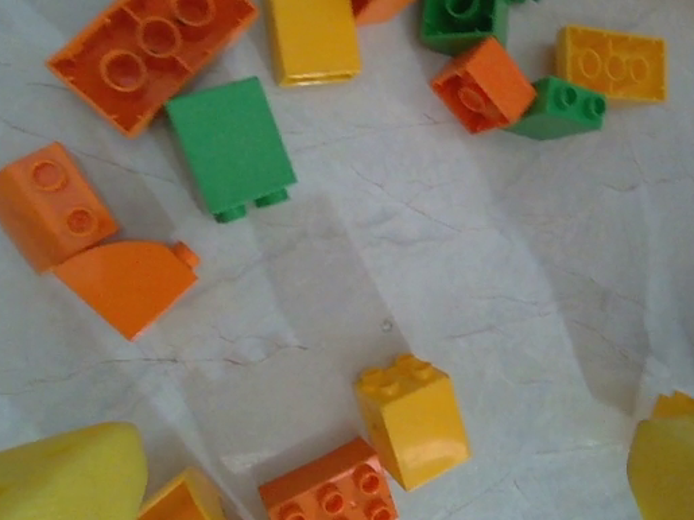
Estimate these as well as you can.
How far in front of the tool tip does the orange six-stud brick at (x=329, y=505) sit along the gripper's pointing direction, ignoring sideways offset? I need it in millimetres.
73 millimetres
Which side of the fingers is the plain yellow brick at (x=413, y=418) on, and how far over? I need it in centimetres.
1.2 centimetres to the right
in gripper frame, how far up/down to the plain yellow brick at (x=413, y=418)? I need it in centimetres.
7.7 centimetres down
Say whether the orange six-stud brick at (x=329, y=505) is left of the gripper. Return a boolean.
True
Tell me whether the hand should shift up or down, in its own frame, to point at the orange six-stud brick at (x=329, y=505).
Down
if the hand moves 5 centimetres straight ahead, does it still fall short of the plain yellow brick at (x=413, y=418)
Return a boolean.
True
